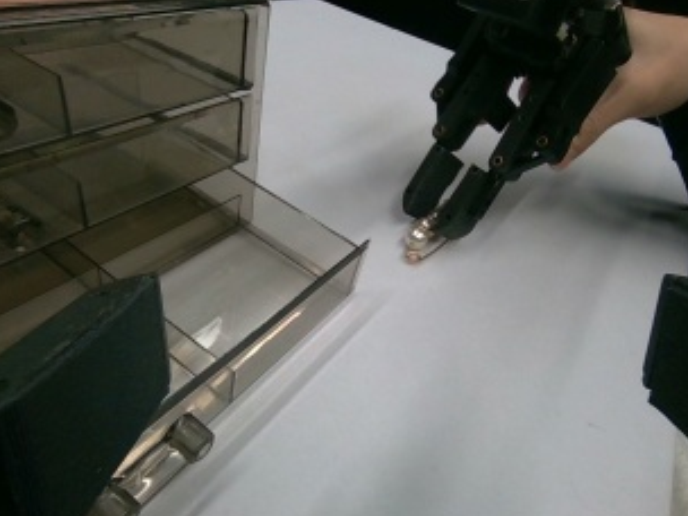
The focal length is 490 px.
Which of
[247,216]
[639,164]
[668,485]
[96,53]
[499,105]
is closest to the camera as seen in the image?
[96,53]

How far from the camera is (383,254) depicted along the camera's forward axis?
247 mm

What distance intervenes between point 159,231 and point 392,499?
13.5 centimetres

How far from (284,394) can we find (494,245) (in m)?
0.15

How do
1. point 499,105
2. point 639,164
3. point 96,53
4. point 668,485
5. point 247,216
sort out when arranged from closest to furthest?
point 96,53, point 668,485, point 247,216, point 499,105, point 639,164

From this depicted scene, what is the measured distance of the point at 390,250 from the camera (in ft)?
0.83

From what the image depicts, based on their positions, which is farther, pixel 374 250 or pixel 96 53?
pixel 374 250

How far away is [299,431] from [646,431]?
0.449ft

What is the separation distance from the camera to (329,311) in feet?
0.68

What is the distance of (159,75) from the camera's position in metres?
0.16

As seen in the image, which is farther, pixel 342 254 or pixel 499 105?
pixel 499 105

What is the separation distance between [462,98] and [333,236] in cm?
11.3

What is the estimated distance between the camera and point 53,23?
128mm

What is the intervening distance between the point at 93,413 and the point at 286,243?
16.3 centimetres

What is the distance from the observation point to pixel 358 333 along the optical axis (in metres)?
0.20

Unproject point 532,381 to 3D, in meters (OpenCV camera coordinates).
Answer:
(0.078, 0.051, 0.199)

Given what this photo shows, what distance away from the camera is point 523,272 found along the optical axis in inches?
10.08

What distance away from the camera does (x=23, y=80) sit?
129 mm

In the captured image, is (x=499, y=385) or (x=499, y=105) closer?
(x=499, y=385)

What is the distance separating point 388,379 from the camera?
188mm

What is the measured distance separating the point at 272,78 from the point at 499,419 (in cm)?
32.2

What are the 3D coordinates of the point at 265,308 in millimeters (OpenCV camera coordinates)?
(-32, 21, 204)

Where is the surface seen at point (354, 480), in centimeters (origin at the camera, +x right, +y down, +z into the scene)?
(0.3, 7.1, 15.5)
